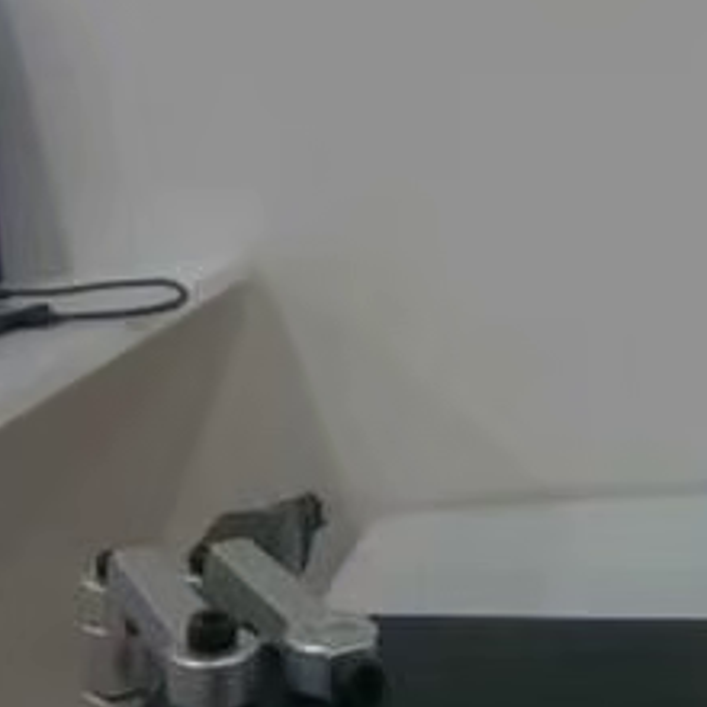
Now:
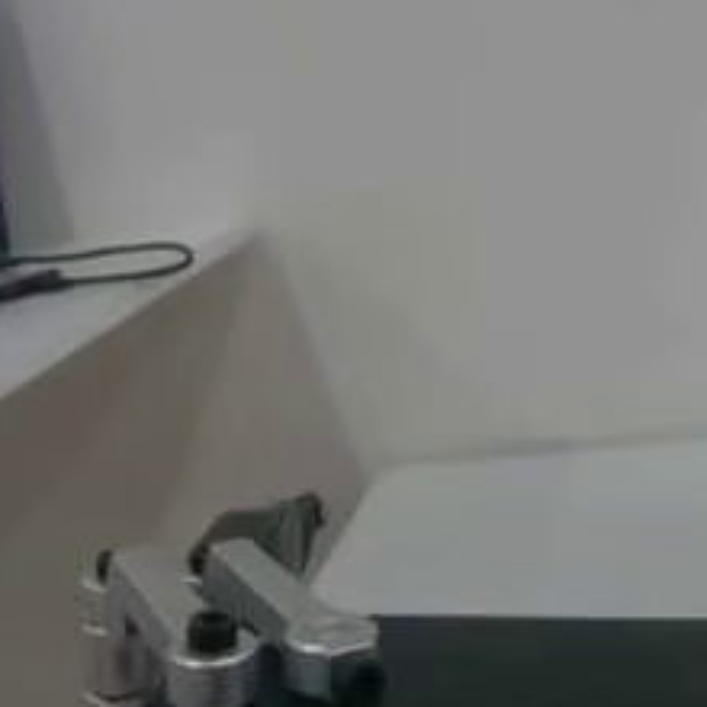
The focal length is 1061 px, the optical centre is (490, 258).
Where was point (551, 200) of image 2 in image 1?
[555, 245]
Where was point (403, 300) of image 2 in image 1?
[401, 342]
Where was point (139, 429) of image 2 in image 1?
[128, 467]
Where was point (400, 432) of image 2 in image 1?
[394, 477]
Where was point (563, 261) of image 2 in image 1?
[566, 307]
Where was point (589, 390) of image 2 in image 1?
[590, 440]
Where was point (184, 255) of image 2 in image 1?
[178, 292]
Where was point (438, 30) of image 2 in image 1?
[444, 69]
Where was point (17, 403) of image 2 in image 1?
[5, 437]
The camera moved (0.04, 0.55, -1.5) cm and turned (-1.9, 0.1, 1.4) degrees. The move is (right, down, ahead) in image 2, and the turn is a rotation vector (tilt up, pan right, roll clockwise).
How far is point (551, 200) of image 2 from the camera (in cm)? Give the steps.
Match in image 1: (555, 245)
Lens distortion: small
With the camera's turn undone = (555, 245) rotated by (1.9, -0.1, -1.4) degrees = (552, 208)
Disparity in y = 208 - 200 = 8 px, too small to triangulate
Estimated depth ~ 74.5 cm
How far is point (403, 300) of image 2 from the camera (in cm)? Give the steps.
Match in image 1: (401, 342)
Lens distortion: small
With the camera's turn undone = (401, 342) rotated by (1.9, -0.1, -1.4) degrees = (401, 309)
Disparity in y = 309 - 300 = 9 px, too small to triangulate
Estimated depth ~ 78.2 cm
